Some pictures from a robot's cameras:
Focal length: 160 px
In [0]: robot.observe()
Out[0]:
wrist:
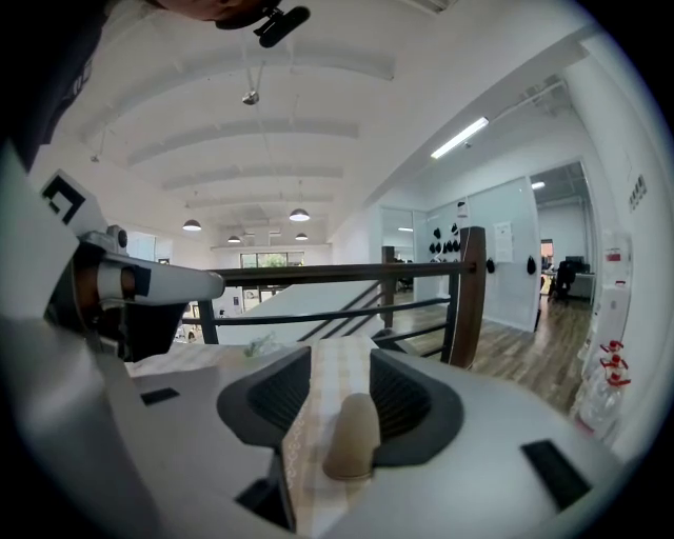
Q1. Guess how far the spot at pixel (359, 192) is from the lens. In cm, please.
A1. 293 centimetres, roughly.

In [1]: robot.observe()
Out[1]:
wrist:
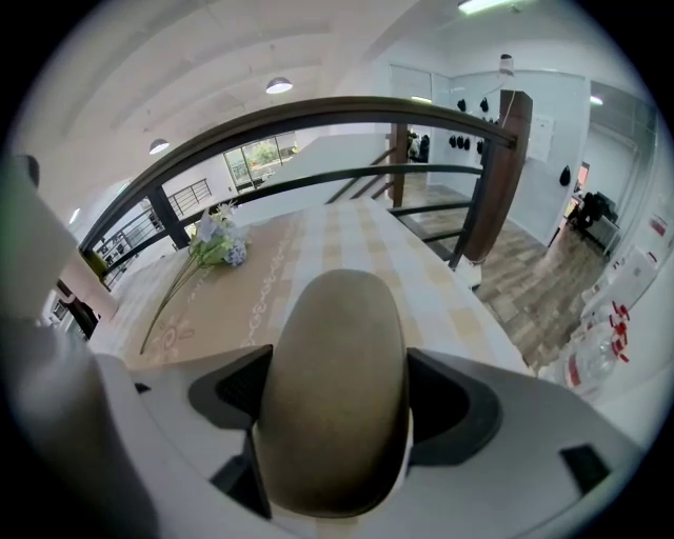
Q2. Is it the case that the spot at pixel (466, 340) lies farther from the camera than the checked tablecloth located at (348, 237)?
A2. No.

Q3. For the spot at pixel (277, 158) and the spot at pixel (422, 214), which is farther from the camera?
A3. I'd go with the spot at pixel (277, 158).

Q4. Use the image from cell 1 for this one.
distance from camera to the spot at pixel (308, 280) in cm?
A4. It's roughly 22 centimetres from the lens.

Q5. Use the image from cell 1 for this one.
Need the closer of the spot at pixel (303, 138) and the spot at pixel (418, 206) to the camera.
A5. The spot at pixel (418, 206) is closest.

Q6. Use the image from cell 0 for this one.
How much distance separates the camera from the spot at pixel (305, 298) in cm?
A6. The depth is 221 centimetres.

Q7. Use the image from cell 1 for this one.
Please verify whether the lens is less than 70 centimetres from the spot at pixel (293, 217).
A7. Yes.

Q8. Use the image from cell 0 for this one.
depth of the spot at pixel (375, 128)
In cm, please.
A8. That's 200 centimetres.

